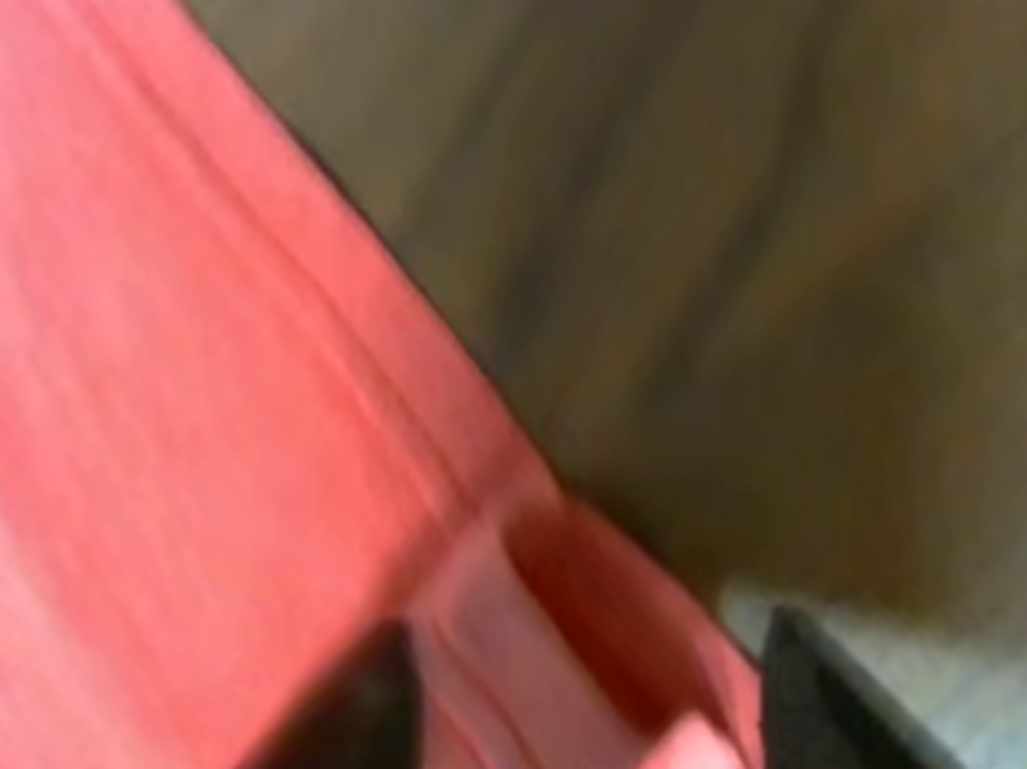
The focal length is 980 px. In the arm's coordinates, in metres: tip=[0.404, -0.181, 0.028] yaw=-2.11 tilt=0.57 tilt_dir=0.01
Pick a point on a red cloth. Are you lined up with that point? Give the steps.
Red cloth: pixel (76, 435)
Where the gripper would land: (666, 615)
Gap right in the image ≈ -0.103 m
Gap up in the image ≈ 0.021 m
Image right, in the arm's axes = (cos(yaw), sin(yaw)) = (cos(-2.11), sin(-2.11)) = (-0.513, -0.858)
Image up, in the arm's axes = (-sin(yaw), cos(yaw)) = (0.858, -0.513)
Move = gap right · image right + gap up · image up = -0.103 · (-0.513, -0.858) + 0.021 · (0.858, -0.513) = (0.071, 0.078) m
Goal = tip + move = (0.404, -0.181) + (0.071, 0.078) = (0.475, -0.103) m
Distance to move = √(0.071² + 0.078²) = 0.105 m
Lined up (within 0.02 m)? 0.105 ≥ 0.02, so no
